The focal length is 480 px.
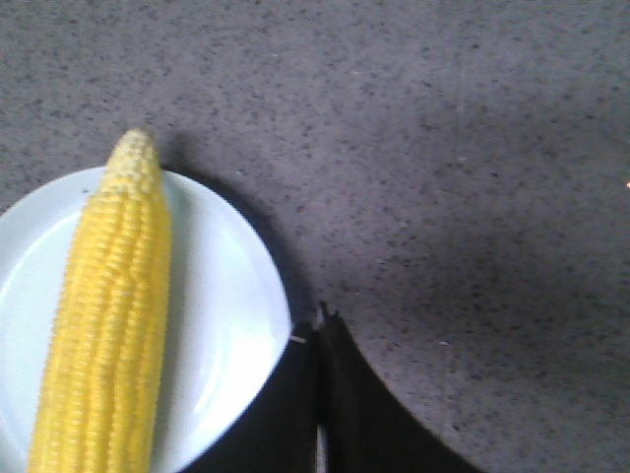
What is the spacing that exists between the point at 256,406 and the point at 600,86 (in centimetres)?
23.2

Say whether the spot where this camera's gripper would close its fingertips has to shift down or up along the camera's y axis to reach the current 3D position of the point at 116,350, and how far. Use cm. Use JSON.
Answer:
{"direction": "down", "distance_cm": 1.9}

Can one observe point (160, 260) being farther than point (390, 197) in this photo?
No

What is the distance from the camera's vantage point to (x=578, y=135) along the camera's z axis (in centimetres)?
23.0

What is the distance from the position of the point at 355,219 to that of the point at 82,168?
6.02 inches

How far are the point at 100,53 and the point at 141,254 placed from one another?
0.136 m

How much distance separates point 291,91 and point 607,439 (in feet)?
0.719

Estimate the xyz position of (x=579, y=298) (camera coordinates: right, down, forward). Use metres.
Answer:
(0.121, 0.033, 0.221)

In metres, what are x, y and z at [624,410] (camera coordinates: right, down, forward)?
(0.136, 0.081, 0.212)

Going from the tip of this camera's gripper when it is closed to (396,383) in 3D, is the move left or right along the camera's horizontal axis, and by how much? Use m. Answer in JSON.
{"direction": "right", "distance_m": 0.037}

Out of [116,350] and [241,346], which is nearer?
[116,350]

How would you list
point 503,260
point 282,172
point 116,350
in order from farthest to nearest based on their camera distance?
point 282,172
point 503,260
point 116,350

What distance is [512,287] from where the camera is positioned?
226 millimetres

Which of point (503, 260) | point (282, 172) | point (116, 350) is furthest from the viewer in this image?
point (282, 172)

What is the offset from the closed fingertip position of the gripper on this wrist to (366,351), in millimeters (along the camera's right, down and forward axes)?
(23, 28, 116)

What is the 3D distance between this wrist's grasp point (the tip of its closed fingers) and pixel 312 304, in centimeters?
12.4

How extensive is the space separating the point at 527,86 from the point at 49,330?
0.271 meters

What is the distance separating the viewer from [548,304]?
0.222 meters

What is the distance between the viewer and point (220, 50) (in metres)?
0.265

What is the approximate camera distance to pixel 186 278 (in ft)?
0.819

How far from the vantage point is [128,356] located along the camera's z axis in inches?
7.97

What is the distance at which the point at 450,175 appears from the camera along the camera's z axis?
0.778ft

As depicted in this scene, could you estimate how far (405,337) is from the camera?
0.231 m

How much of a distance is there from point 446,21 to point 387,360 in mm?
171

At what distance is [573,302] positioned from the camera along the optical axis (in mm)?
221

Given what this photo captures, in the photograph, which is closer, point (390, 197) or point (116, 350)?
point (116, 350)

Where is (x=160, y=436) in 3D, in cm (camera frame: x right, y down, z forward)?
(-7.4, 10.4, 24.1)
